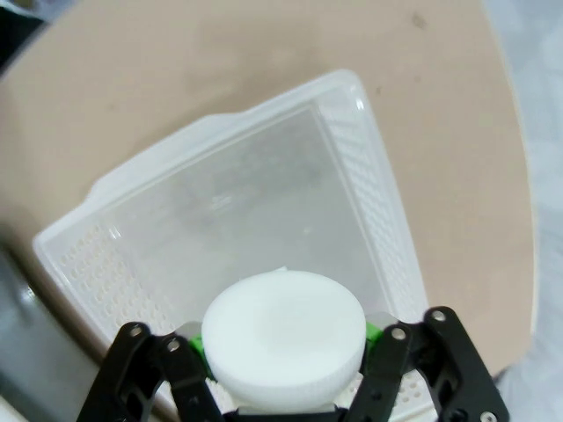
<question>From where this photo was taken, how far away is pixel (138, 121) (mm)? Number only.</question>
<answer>208</answer>
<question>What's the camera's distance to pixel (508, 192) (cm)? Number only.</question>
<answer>25.3</answer>
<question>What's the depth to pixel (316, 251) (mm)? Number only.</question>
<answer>258</answer>
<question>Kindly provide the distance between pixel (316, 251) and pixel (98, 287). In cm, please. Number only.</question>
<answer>17.1</answer>
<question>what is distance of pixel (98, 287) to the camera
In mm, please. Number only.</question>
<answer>197</answer>
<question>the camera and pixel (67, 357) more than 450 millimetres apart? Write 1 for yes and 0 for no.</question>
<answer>0</answer>
